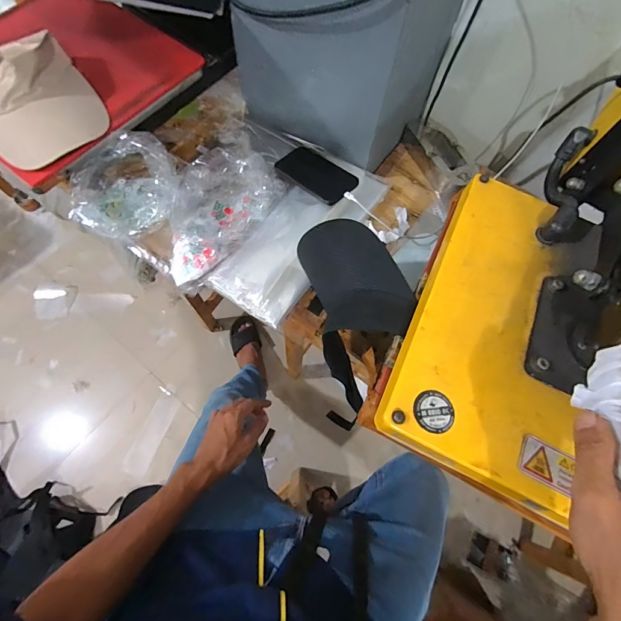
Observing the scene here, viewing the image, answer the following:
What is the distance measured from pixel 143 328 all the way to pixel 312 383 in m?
0.690

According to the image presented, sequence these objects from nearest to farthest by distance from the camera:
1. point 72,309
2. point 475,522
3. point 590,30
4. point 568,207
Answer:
1. point 568,207
2. point 590,30
3. point 475,522
4. point 72,309

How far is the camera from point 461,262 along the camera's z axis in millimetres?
434

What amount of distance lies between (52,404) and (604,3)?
1761 mm

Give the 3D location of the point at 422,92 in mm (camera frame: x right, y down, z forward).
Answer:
(221, -433, 701)

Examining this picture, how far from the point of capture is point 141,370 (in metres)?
1.308

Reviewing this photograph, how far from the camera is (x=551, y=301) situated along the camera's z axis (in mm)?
431

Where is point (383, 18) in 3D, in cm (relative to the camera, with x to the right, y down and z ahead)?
(9.5, -38.3, 46.4)

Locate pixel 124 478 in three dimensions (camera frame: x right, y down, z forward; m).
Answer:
(-0.626, 0.567, 1.192)

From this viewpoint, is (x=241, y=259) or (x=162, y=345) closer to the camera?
(x=241, y=259)

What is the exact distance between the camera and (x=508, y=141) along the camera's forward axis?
2.344 feet

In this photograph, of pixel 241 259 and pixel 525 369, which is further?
pixel 241 259

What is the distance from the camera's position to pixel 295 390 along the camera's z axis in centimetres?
142.4

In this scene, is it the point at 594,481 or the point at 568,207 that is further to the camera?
the point at 568,207

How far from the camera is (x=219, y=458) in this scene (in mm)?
517

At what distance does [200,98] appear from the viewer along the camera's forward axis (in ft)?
2.600

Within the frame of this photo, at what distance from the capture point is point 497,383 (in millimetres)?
382

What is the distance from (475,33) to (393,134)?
7.79 inches

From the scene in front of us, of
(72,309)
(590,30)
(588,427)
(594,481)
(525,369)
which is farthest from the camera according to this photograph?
(72,309)

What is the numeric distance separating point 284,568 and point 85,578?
21.6 centimetres

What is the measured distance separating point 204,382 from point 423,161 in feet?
3.456

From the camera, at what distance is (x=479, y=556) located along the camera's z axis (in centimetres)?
112.7

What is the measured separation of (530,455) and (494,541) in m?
1.048
